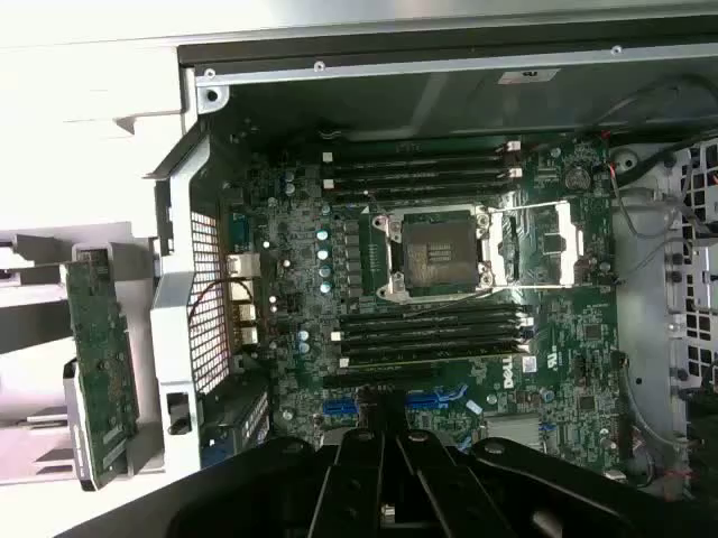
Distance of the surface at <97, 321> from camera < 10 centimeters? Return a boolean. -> False
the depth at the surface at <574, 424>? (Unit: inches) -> Roughly 14 inches.
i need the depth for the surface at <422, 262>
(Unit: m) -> Roughly 0.35 meters.
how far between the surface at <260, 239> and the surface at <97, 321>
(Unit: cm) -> Roughly 13 centimeters.
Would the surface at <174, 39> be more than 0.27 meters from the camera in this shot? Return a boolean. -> False
